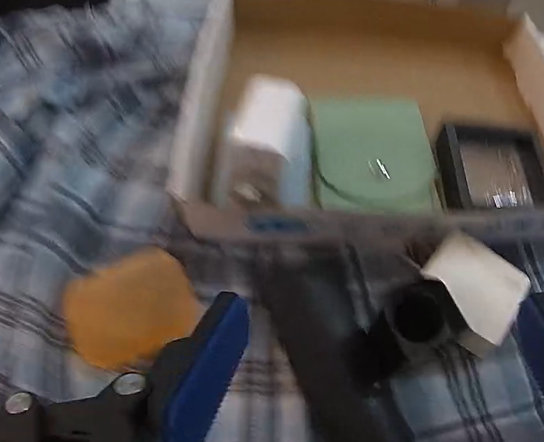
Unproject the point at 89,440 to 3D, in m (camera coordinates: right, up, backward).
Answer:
(-0.037, -0.041, -0.068)

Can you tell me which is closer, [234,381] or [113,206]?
[234,381]

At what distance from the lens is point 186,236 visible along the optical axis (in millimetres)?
224

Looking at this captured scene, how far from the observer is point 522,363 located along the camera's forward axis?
18.1 cm

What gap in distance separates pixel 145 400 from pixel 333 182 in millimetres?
176

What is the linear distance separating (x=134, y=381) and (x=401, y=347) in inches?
4.19

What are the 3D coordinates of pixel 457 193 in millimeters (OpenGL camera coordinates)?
(102, 15, -221)

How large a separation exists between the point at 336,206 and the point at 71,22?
0.273m

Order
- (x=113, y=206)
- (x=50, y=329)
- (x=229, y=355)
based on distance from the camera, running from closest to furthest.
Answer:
(x=229, y=355), (x=50, y=329), (x=113, y=206)

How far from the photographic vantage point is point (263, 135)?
172 millimetres

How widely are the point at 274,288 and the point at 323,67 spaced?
0.166 meters

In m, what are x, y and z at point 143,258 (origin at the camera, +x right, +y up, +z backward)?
(-0.062, -0.018, -0.197)

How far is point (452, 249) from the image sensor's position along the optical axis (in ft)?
0.641

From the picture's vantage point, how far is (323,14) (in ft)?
0.961

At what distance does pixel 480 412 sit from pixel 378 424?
53mm

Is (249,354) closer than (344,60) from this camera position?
Yes

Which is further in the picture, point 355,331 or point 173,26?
point 173,26

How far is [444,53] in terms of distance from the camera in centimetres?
29.7

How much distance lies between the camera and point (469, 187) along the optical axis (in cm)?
23.1

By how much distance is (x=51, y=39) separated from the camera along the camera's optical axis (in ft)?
0.952

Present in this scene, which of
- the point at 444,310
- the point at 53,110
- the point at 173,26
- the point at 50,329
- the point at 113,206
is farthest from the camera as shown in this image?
the point at 173,26

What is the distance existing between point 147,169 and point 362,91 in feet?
0.489

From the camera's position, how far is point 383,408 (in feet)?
0.543
